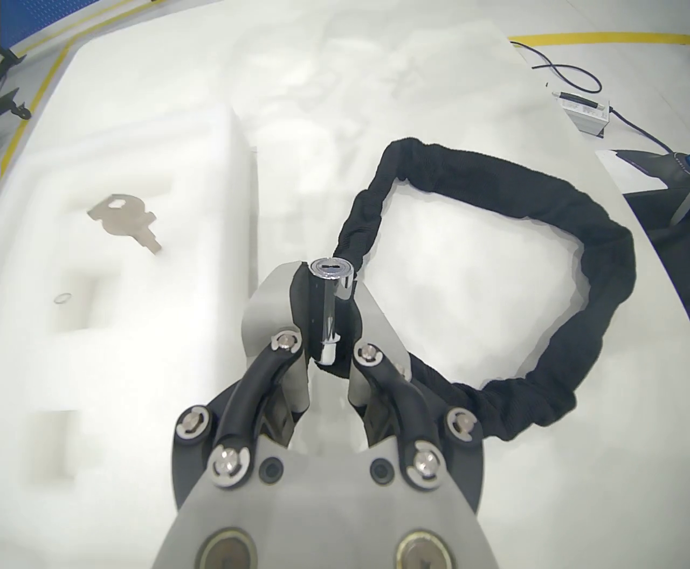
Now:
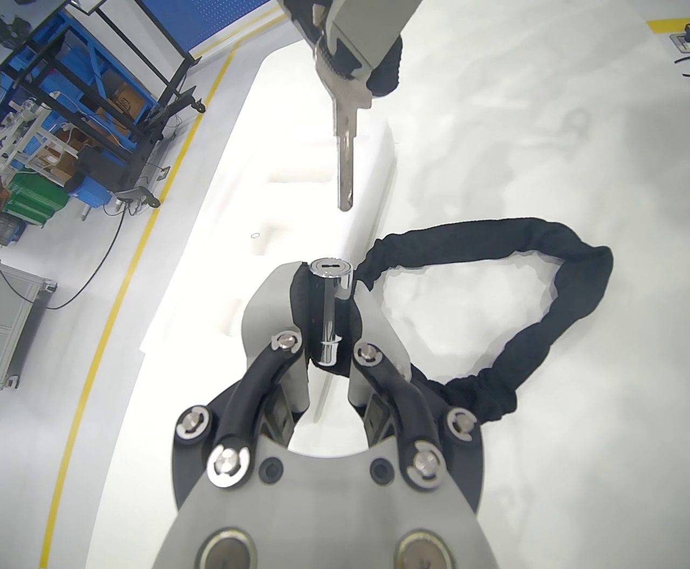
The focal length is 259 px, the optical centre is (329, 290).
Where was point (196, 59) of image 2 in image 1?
[19, 57]
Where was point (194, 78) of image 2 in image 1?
[16, 79]
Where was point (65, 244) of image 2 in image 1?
out of view
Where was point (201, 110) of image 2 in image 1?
[25, 116]
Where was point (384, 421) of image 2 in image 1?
on the gripper
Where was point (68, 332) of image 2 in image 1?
out of view
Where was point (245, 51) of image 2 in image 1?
[80, 47]
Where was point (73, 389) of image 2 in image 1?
out of view
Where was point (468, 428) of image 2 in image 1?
on the gripper
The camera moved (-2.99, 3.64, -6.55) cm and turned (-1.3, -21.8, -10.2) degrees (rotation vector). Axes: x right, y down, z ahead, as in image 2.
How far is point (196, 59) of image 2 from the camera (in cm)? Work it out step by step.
Same point in image 1: (19, 57)
Lens distortion: too large to triangulate
Estimated depth ≈ 280.1 cm
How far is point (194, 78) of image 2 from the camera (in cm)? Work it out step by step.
Same point in image 1: (16, 79)
Lens distortion: too large to triangulate
Estimated depth ≈ 259.4 cm
